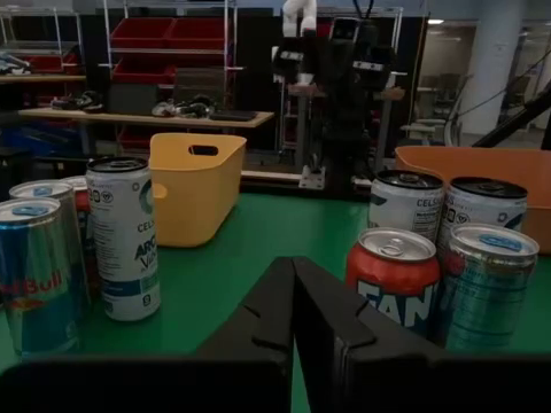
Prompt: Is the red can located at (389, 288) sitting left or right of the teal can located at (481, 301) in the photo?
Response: left

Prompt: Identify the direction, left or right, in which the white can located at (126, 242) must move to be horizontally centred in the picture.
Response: right

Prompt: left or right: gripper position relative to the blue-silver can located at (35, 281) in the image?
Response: right

